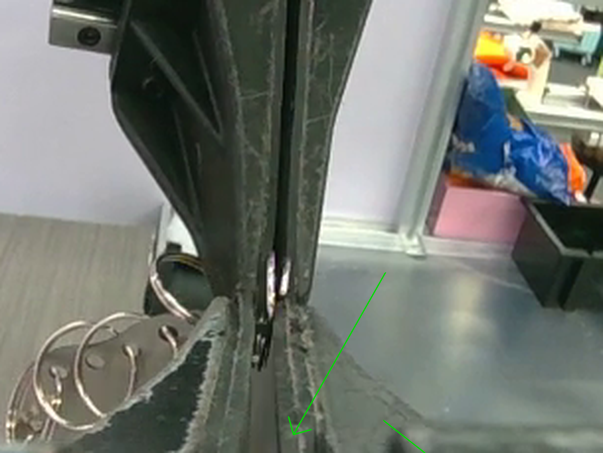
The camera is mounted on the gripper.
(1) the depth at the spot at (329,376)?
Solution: In this image, the depth of the spot at (329,376) is roughly 102 mm.
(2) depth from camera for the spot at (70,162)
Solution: The camera's distance to the spot at (70,162) comes out to 846 mm.
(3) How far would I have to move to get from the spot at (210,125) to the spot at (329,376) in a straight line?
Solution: Between the spot at (210,125) and the spot at (329,376), the distance is 79 mm.
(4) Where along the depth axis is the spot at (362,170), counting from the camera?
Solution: The spot at (362,170) has a depth from the camera of 899 mm.
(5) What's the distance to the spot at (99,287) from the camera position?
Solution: Judging by eye, the spot at (99,287) is 756 mm from the camera.
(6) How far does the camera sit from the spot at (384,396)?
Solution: From the viewpoint of this photo, the spot at (384,396) is 97 mm away.
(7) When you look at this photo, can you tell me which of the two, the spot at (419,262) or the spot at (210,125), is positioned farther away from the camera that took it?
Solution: Of the spot at (419,262) and the spot at (210,125), the one with the larger depth is the spot at (419,262).
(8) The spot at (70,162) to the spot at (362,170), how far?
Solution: The Euclidean distance from the spot at (70,162) to the spot at (362,170) measures 329 mm.
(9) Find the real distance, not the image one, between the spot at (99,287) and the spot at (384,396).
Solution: Measured point to point, the spot at (99,287) and the spot at (384,396) are 692 mm apart.
